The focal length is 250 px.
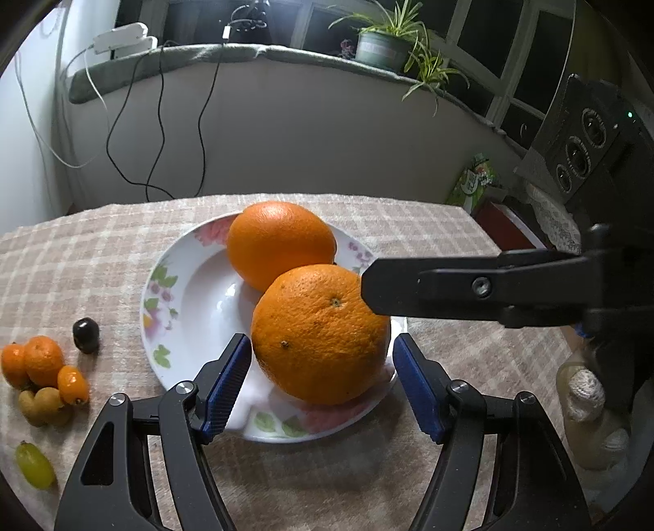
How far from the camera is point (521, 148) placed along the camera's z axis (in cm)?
71.3

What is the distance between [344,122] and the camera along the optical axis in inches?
20.28

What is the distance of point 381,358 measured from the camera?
11.2 cm

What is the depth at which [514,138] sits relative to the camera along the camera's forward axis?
1445mm

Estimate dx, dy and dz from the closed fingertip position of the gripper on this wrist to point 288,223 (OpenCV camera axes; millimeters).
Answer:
(-21, -65, 24)

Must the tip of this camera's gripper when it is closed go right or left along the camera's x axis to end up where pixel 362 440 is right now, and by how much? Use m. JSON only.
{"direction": "right", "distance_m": 0.025}

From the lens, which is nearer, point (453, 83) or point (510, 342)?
point (510, 342)

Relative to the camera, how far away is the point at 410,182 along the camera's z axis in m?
0.72

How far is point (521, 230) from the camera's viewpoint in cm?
67.9

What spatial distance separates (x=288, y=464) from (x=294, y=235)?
0.14 m

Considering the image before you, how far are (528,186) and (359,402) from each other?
129.6 centimetres

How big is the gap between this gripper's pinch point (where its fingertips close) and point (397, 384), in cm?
7.8

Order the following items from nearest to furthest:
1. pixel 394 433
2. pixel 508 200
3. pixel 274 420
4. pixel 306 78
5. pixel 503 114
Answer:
pixel 274 420
pixel 394 433
pixel 306 78
pixel 508 200
pixel 503 114

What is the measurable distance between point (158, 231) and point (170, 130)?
1.079 feet

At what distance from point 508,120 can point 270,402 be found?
2.39 m

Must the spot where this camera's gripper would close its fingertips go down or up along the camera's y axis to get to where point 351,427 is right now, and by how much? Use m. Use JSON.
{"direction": "down", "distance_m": 0.063}

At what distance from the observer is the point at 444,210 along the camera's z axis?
1.283 ft

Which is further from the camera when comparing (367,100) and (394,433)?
(367,100)

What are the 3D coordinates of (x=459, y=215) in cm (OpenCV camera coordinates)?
(24.2, -10.0, 39.2)

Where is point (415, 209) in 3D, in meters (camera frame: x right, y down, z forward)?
(0.143, -0.096, 0.360)

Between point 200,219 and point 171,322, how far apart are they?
13.9 cm

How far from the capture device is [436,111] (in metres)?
0.54

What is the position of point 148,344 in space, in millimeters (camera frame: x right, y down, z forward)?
(-96, 40, 111)

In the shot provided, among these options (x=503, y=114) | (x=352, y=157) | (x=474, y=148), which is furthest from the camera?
(x=503, y=114)

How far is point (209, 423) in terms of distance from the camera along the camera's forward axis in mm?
64

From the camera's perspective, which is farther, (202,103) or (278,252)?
(202,103)

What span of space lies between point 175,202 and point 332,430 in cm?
27.8
